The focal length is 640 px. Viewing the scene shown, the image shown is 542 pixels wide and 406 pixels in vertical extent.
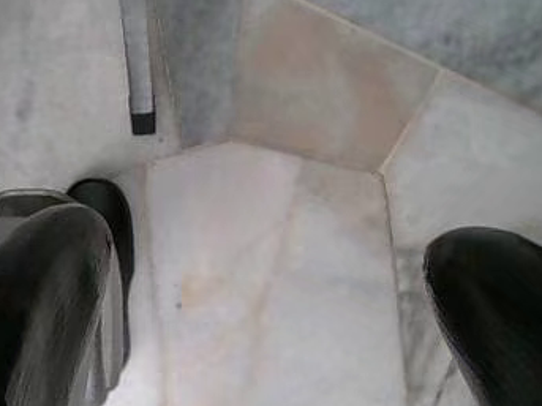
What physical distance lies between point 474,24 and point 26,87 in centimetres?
41.5

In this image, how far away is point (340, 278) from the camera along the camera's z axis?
0.639 m

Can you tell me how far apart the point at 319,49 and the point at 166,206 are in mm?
200

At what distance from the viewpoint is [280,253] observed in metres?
0.621

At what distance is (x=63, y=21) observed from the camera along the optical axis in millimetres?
545

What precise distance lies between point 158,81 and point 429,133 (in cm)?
26.1

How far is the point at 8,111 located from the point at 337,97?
30.1 centimetres

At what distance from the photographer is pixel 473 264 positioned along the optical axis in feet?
0.312

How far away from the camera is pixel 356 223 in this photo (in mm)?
633

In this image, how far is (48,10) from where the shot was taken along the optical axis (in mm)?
541

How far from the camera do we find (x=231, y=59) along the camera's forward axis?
0.582 metres

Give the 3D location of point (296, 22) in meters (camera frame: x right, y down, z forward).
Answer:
(0.021, -0.162, 0.589)

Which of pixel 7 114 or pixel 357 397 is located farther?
pixel 357 397

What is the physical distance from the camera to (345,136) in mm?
616

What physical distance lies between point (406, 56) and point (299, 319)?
270 millimetres

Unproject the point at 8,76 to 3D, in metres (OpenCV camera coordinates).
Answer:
(-0.232, -0.113, 0.543)

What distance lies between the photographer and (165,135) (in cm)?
57.9

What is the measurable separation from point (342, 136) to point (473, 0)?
6.70 inches

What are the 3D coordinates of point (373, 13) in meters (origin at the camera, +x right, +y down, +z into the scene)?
(0.091, -0.171, 0.603)
